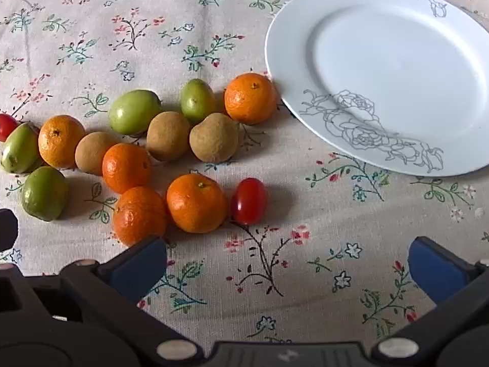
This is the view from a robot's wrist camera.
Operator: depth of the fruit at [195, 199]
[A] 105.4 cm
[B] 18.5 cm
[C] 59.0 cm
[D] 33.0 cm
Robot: B
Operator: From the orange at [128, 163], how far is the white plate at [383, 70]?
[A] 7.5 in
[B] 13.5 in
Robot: A
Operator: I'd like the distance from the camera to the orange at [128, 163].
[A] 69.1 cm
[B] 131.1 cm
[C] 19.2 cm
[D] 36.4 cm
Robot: C
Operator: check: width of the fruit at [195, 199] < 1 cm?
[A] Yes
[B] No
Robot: B
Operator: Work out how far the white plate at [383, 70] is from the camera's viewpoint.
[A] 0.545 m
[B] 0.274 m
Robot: B
